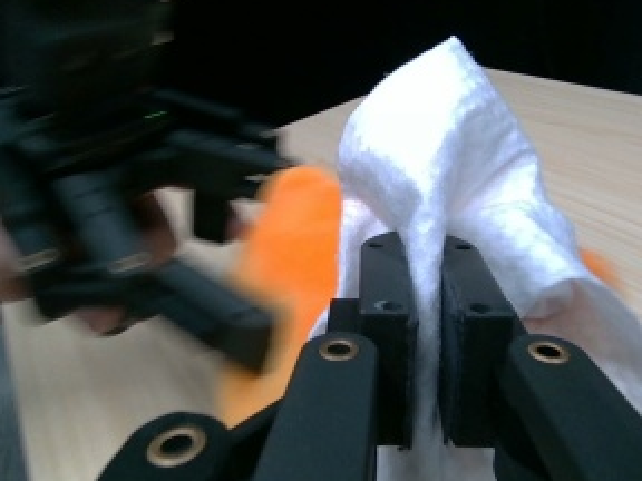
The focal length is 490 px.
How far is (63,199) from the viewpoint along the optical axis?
160 mm

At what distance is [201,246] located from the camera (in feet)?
1.275

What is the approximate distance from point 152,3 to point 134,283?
0.103 meters

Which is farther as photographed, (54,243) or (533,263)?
(54,243)

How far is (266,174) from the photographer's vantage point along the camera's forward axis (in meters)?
0.189

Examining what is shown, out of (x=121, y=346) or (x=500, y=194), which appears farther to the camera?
(x=121, y=346)

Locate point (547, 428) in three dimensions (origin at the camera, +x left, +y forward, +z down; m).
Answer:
(-0.025, 0.052, 0.021)

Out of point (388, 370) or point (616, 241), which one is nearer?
point (388, 370)

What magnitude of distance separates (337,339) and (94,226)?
10.6 centimetres

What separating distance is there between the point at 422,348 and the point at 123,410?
9.00 inches

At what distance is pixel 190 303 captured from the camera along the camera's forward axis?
0.133 m

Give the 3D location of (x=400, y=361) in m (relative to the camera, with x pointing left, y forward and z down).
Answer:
(-0.012, 0.073, 0.018)

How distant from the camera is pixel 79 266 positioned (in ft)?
0.478

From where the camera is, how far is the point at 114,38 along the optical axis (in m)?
0.170

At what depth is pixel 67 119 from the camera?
17.5 centimetres

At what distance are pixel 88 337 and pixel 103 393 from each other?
56mm

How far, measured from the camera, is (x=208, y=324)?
0.432 ft

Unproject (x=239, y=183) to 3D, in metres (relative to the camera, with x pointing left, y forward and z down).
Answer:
(0.031, 0.194, -0.022)

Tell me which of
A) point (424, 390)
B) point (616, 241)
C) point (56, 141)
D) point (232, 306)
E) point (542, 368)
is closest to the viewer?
point (542, 368)

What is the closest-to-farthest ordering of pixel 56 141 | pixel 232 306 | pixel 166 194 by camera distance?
pixel 232 306
pixel 56 141
pixel 166 194

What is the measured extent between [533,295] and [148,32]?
162 mm

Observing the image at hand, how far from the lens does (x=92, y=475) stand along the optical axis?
23.7 cm

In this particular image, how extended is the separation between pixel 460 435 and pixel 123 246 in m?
0.107
